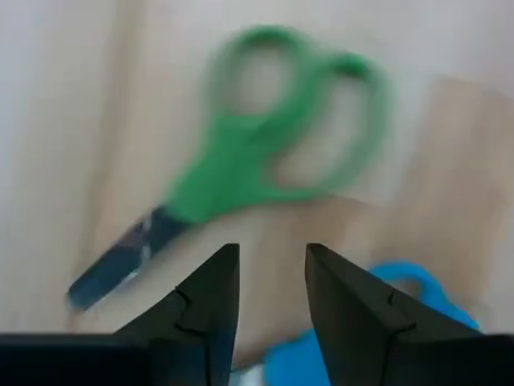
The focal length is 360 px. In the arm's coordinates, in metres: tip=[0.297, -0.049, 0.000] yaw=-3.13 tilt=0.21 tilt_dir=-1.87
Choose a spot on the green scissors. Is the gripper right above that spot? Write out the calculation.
Green scissors: pixel (251, 174)
Where the gripper would land: (268, 241)
Gap right in the picture ~ -0.006 m
Gap up in the picture ~ 0.024 m
Picture right, in the arm's axes = (cos(yaw), sin(yaw)) = (cos(-3.13), sin(-3.13)) = (-1.000, -0.012)
Picture up, in the arm's axes = (-sin(yaw), cos(yaw)) = (0.012, -1.000)
Move = gap right * picture right + gap up * picture up = -0.006 * (-1.000, -0.012) + 0.024 * (0.012, -1.000) = (0.006, -0.024) m
New position = tip + move = (0.297, -0.049) + (0.006, -0.024) = (0.303, -0.073) m
Length of the move = sqrt(0.006**2 + (-0.024)**2) = 0.025 m
Lined up (within 0.02 m)? 0.025 >= 0.02, so no
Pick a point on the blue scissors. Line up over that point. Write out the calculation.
Blue scissors: pixel (429, 289)
Where the gripper would land: (268, 241)
Gap right in the picture ~ 0.056 m
Gap up in the picture ~ -0.016 m
Picture right, in the arm's axes = (cos(yaw), sin(yaw)) = (cos(-3.13), sin(-3.13)) = (-1.000, -0.012)
Picture up, in the arm's axes = (-sin(yaw), cos(yaw)) = (0.012, -1.000)
Move = gap right * picture right + gap up * picture up = 0.056 * (-1.000, -0.012) + (-0.016) * (0.012, -1.000) = (-0.056, 0.015) m
New position = tip + move = (0.297, -0.049) + (-0.056, 0.015) = (0.241, -0.034) m
Length of the move = sqrt((-0.056)**2 + 0.015**2) = 0.058 m
Already lined up (within 0.02 m)? 0.058 >= 0.02, so no
